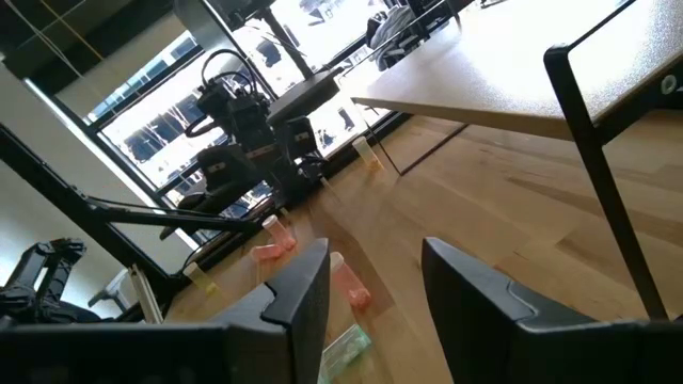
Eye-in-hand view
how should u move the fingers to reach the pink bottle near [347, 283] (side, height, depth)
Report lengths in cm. left by 1.3 cm, down by 18.8 cm, forward by 25.2 cm
